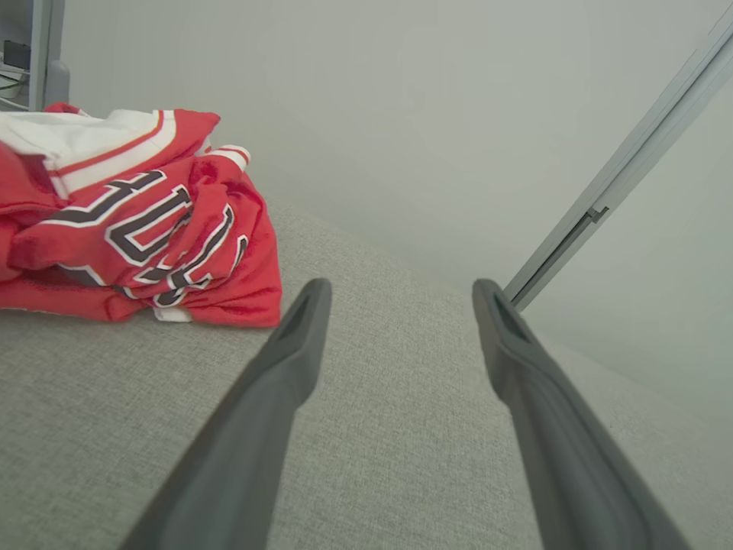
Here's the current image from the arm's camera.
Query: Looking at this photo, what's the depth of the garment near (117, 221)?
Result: 20.2 centimeters.
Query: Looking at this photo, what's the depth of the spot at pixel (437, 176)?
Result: 66.1 centimeters.
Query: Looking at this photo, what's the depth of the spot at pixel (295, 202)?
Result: 75.4 centimeters.
